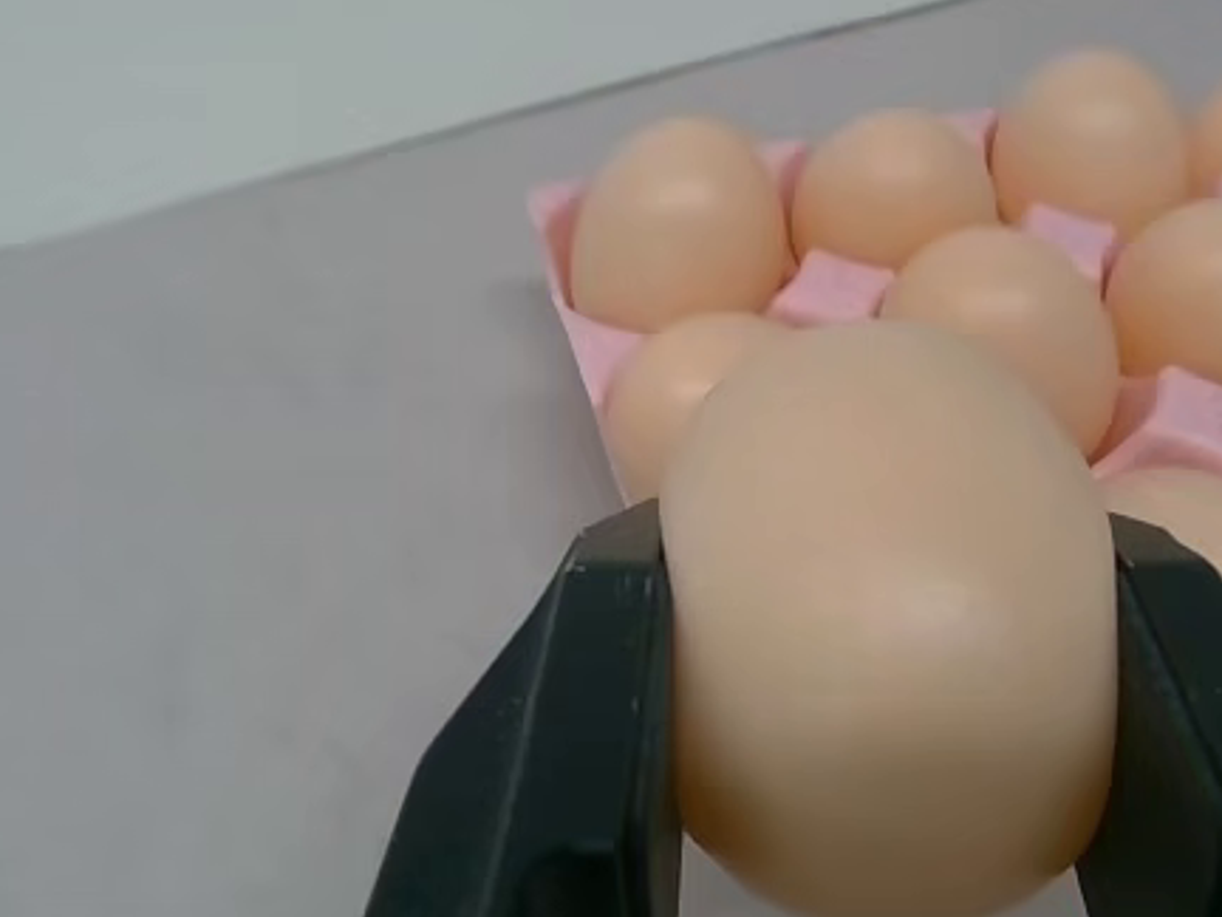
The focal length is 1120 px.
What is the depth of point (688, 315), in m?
0.186
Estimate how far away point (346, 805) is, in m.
0.156
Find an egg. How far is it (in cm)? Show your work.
Pixel: (886, 629)
Edges: (678, 642), (1115, 610)
Size in the image = √((1115 - 678)² + (642 - 610)²) = 438 px
Real size ≈ 3.1 cm
Depth = focal length · real size / size in the image = 1120 · 3.1 / 438 = 7.9 cm
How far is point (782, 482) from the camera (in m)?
0.082
